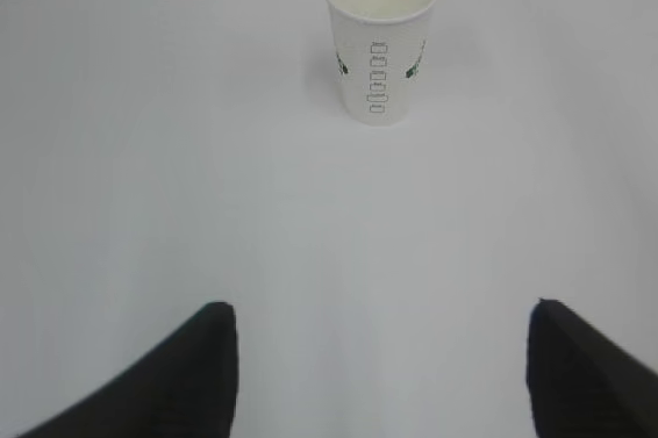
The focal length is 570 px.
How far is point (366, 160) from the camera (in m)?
0.47
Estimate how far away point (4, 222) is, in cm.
41.8
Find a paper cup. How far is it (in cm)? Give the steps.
Position in the image: (380, 37)
Opposite edges: (333, 38), (426, 38)
Size in the image = 426 − 333 = 93 px
True size ≈ 6.9 cm
Depth = focal length × true size / size in the image = 570 × 6.9 / 93 = 42.3 cm
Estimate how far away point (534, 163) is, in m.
0.46
